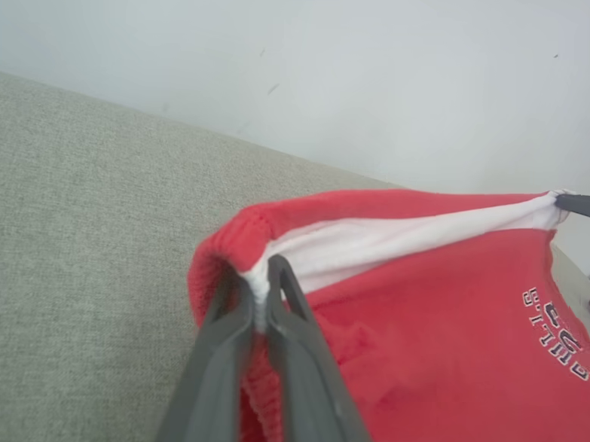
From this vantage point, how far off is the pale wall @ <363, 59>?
51.1 cm
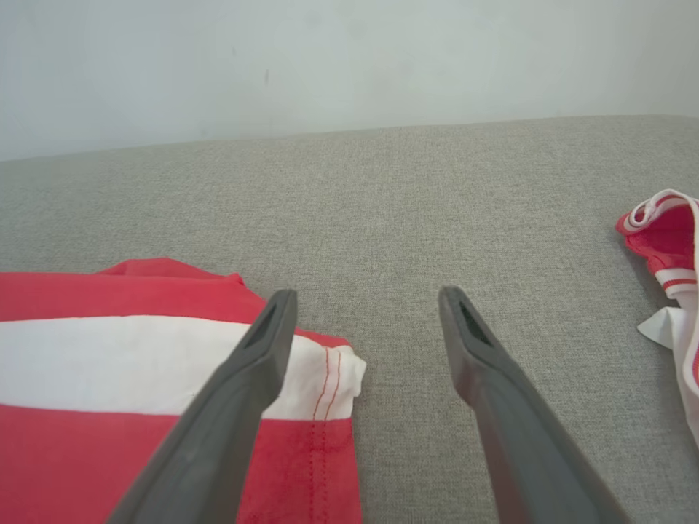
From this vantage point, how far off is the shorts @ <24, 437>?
13.4 cm
